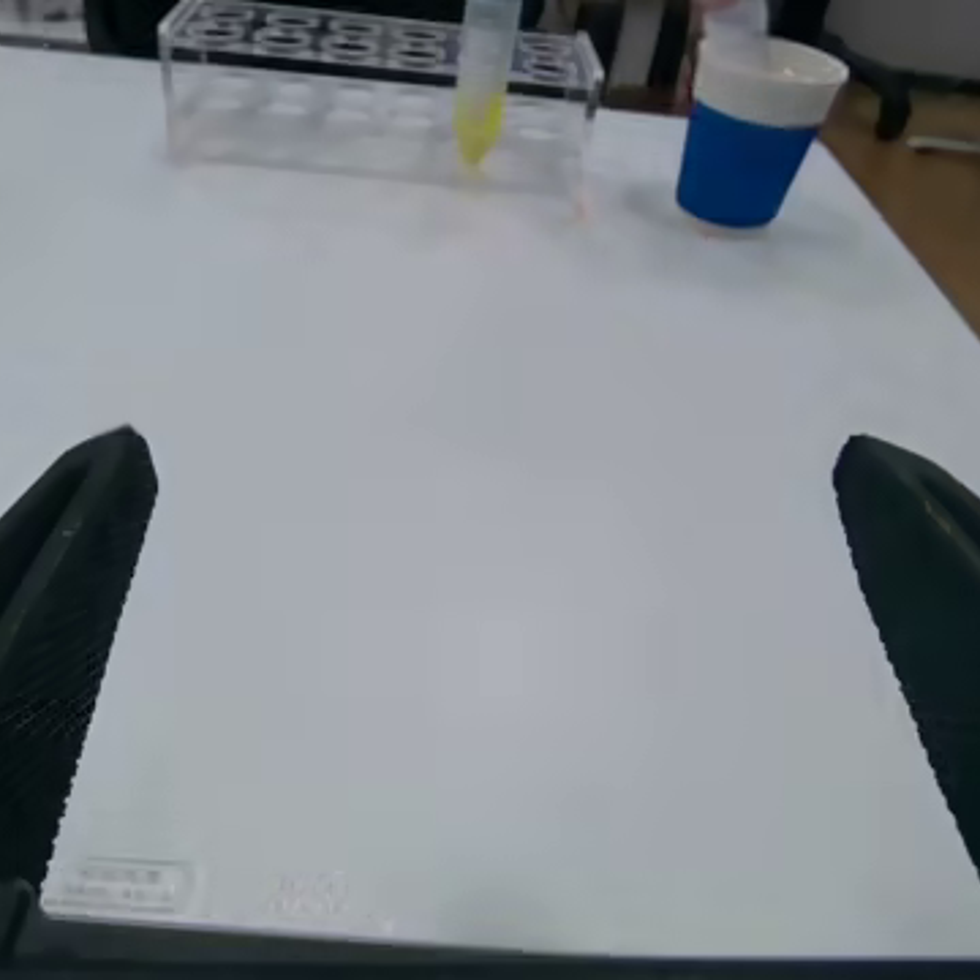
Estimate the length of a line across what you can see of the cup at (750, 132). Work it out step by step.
Real size ≈ 6.2 cm
Edge pixels: (690, 123), (808, 141)
Size in pixels = √((808 - 690)² + (141 - 123)²) = 119 px
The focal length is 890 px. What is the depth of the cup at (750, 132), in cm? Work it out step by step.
Depth = focal length × real size / size in pixels = 890 × 6.2 / 119 = 46.4 cm
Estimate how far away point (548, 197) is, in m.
0.517
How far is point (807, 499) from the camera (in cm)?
34.3
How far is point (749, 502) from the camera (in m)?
0.339
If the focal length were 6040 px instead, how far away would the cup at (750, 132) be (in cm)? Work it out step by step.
Depth = focal length × real size / size in pixels = 6040 × 6.2 / 119 = 314.7 cm
